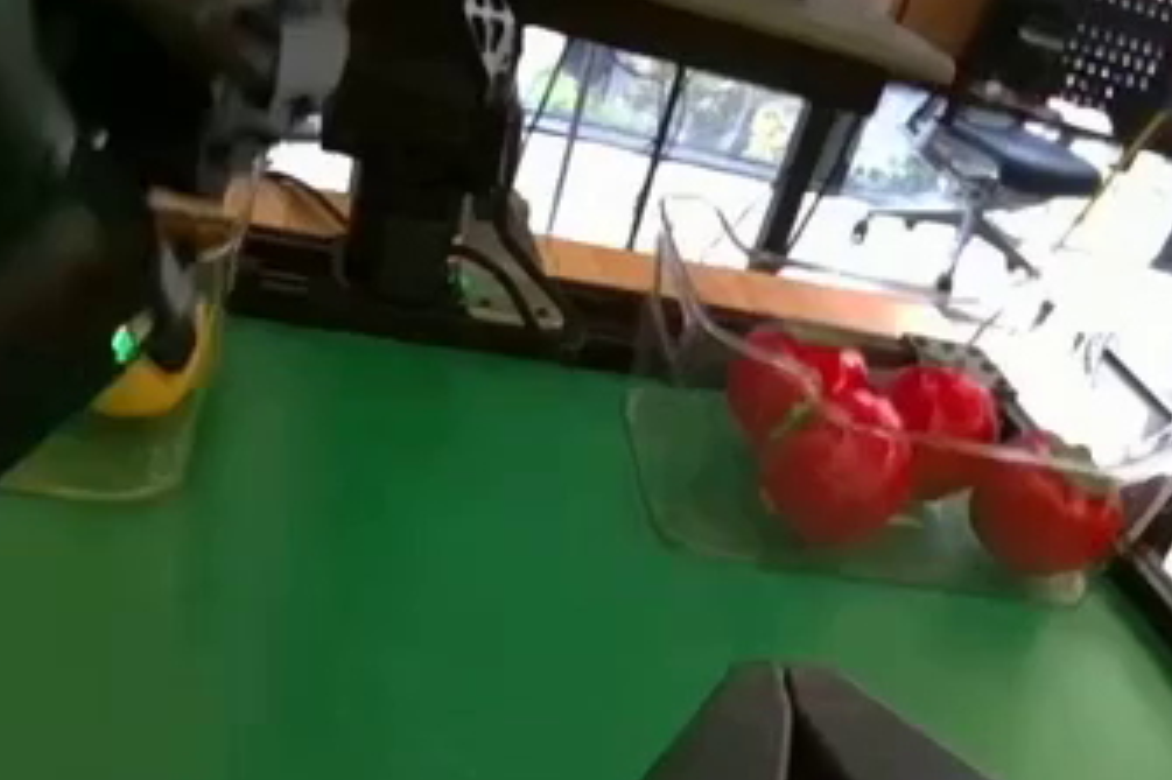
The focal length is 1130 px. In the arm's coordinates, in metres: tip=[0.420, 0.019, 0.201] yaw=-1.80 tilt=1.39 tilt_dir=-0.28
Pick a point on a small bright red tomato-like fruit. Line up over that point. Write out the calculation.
Small bright red tomato-like fruit: pixel (837, 456)
Going straight down, the gripper lands: below the image
Error right in the image ≈ 0.093 m
Error up in the image ≈ 0.350 m
Image right, in the arm's axes = (cos(yaw), sin(yaw)) = (cos(-1.80), sin(-1.80)) = (-0.227, -0.974)
Image up, in the arm's axes = (-sin(yaw), cos(yaw)) = (0.974, -0.227)
Move = error right × image right + error up × image up = 0.093 × (-0.227, -0.974) + 0.350 × (0.974, -0.227) = (0.320, -0.170) m
Target = tip + move = (0.420, 0.019) + (0.320, -0.170) = (0.740, -0.151) m
Length of the move = √(0.320² + (-0.170)²) = 0.362 m
Lined up to begin with (within 0.02 m)? 0.362 ≥ 0.02, so no
